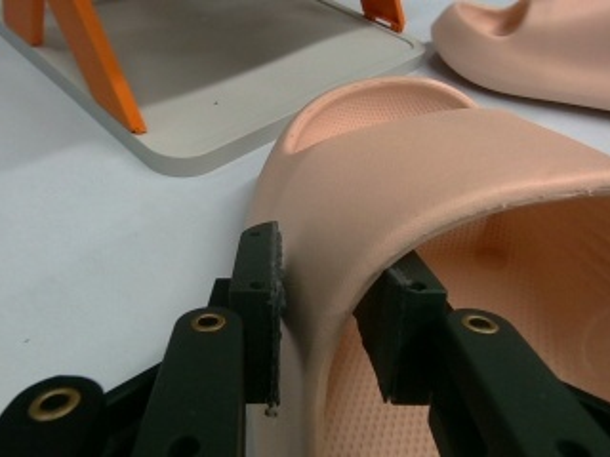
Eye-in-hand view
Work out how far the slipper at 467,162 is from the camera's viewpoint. 3.5 inches
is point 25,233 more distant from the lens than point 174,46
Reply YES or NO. NO
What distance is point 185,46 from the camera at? 10.6 inches
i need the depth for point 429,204 3.2 inches
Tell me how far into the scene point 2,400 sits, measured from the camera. 4.6 inches
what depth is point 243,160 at 8.3 inches
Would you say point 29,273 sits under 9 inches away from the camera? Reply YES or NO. YES
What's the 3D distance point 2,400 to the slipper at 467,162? 5.6 inches
